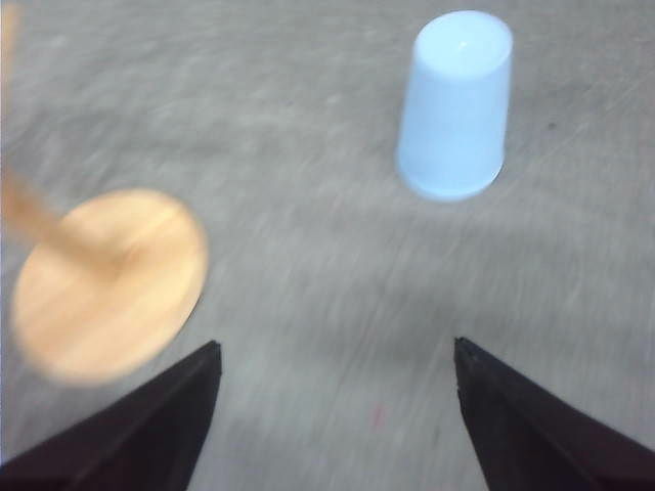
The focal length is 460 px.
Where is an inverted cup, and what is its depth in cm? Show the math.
Location: (455, 103)
Opposite edges: (404, 100), (506, 110)
Apparent size = √((506 - 404)² + (110 - 100)²) = 102 px
True size ≈ 6.9 cm
Depth = focal length × true size / apparent size = 460 × 6.9 / 102 = 31.1 cm
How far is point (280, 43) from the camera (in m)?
0.463
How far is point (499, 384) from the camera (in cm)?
9.7
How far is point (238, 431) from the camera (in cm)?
30.1
